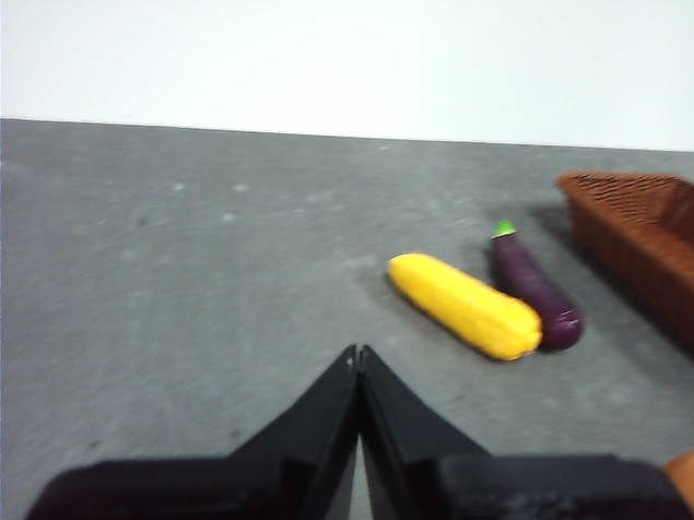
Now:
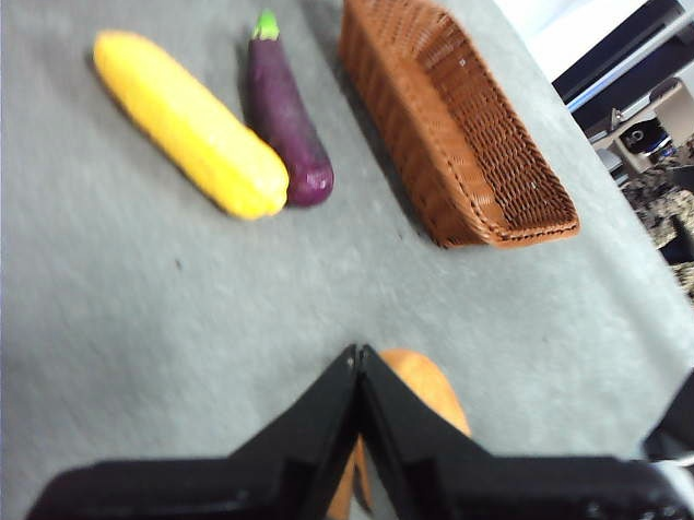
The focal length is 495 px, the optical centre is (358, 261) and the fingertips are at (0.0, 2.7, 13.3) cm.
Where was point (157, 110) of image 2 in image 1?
[430, 291]
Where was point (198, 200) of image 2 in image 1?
[469, 353]
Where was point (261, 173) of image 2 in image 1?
[512, 315]
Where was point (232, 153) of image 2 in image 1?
[487, 306]
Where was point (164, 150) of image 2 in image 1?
[439, 320]
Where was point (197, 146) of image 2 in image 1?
[459, 307]
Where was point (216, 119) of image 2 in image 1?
[472, 287]
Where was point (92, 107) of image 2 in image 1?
[391, 303]
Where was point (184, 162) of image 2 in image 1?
[452, 323]
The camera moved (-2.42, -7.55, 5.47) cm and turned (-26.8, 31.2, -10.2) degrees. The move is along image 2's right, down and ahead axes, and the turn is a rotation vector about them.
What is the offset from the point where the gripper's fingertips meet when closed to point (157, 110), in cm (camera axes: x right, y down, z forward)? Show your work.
Same point in image 1: (430, 291)
Lens distortion: small
With the camera's turn undone = (430, 291) rotated by (26.8, -31.2, 10.2) degrees = (155, 22)
Disparity in y = 22 − 110 = -88 px
Pixels from centre = 22 − 261 = -239 px
Depth = (focal length × move down − pixels from centre × move ahead) ÷ disparity = (495 × (-7.55) − (-239) × 5.47) ÷ (-88) = (-3737.25 − (-1307.33)) ÷ (-88) = -2429.92 ÷ (-88) = 27.6 cm
Right of the camera = (x − centre x) × depth ÷ focal length = (157 − 358) × 27.6 ÷ 495 = -11.2 cm
Down from the camera = (y − centre y) × depth ÷ focal length = (110 − 261) × 27.6 ÷ 495 = -8.4 cm
Offset = (right, down, depth) − fingertips = (-11.2, -8.4, 27.6) − (0.0, 2.7, 13.3) = (-11.2, -11.1, 14.3) cm
Between the fingers? no
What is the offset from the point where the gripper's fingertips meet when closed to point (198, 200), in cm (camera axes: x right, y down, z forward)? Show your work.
Same point in image 1: (469, 353)
Lens distortion: small
With the camera's turn undone = (469, 353) rotated by (26.8, -31.2, 10.2) degrees = (190, 104)
Disparity in y = 104 − 200 = -96 px
Pixels from centre = 104 − 261 = -157 px
Depth = (focal length × move down − pixels from centre × move ahead) ÷ disparity = (495 × (-7.55) − (-157) × 5.47) ÷ (-96) = (-3737.25 − (-858.79)) ÷ (-96) = -2878.46 ÷ (-96) = 30.0 cm
Right of the camera = (x − centre x) × depth ÷ focal length = (198 − 358) × 30.0 ÷ 495 = -9.7 cm
Down from the camera = (y − centre y) × depth ÷ focal length = (200 − 261) × 30.0 ÷ 495 = -3.7 cm
Offset = (right, down, depth) − fingertips = (-9.7, -3.7, 30.0) − (0.0, 2.7, 13.3) = (-9.7, -6.4, 16.7) cm
Between the fingers? no
